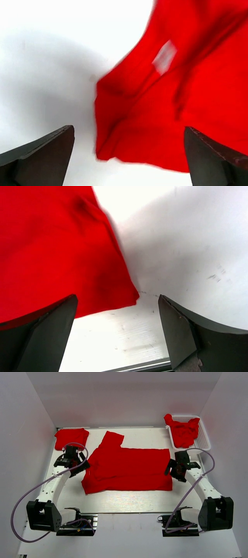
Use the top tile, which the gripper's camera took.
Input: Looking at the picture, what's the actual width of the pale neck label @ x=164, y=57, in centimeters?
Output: Roughly 1.9 centimeters
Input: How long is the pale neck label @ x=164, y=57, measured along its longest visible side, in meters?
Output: Roughly 0.034 meters
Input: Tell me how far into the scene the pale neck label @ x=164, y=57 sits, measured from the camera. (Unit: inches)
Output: Roughly 9.0 inches
